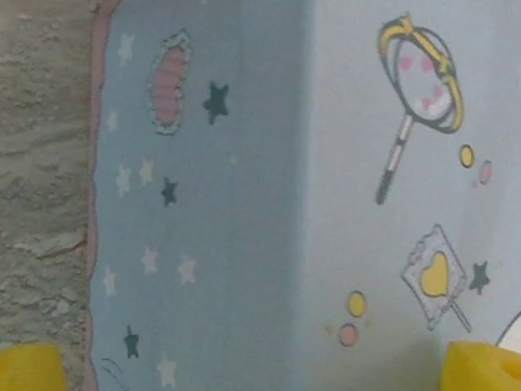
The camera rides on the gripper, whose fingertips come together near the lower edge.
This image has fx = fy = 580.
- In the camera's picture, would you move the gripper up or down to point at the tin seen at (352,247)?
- The gripper should go up.
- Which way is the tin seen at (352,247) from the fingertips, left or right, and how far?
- Probably 0.013 meters right.
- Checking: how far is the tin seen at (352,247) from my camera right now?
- Roughly 0.078 meters.
